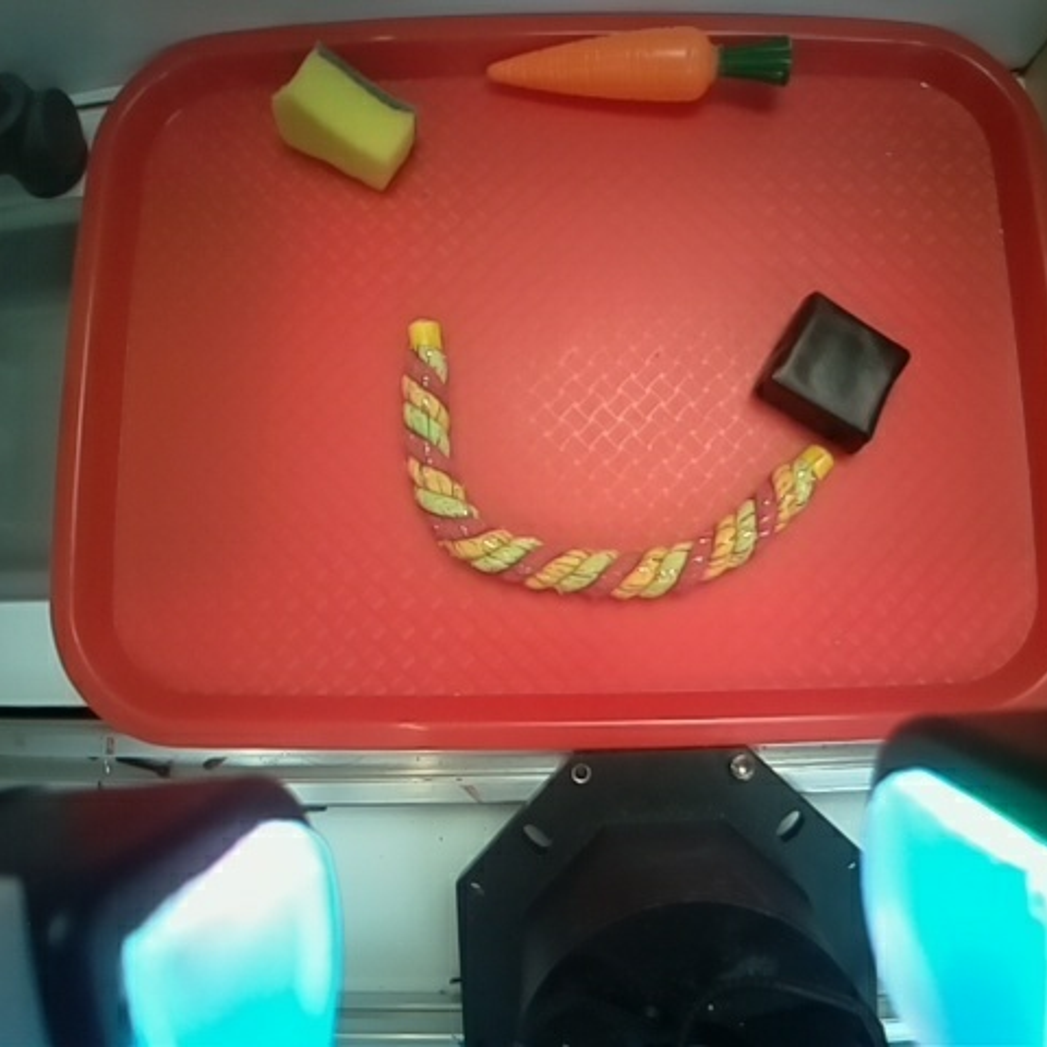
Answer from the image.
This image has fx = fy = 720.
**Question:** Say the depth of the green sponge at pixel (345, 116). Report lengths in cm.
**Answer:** It's roughly 26.8 centimetres from the lens.

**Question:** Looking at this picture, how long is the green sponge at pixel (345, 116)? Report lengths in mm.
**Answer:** around 52 millimetres

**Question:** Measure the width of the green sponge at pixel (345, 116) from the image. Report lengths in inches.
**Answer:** It measures about 1.4 inches.

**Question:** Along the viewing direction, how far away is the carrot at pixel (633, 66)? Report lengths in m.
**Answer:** The depth is 0.282 metres.

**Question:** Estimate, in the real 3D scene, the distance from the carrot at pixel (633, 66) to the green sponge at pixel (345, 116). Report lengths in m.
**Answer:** The distance is about 0.116 metres.

